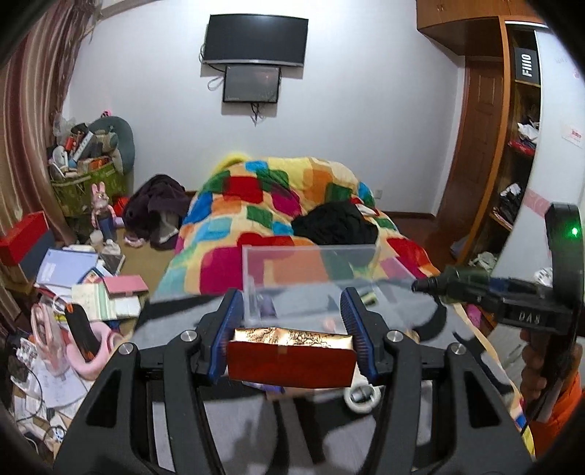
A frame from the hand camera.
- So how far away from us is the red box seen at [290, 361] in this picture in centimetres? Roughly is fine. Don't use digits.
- eight centimetres
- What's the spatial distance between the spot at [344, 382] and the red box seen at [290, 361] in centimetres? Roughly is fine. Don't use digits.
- three centimetres
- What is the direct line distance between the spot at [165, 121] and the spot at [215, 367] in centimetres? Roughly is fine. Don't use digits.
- one hundred eighty-three centimetres
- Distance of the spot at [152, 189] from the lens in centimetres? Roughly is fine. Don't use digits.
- eighty-six centimetres
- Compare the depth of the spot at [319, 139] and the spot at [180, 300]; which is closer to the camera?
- the spot at [180, 300]
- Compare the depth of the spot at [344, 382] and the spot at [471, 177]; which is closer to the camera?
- the spot at [344, 382]
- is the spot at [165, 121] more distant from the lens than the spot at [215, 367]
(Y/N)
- Y
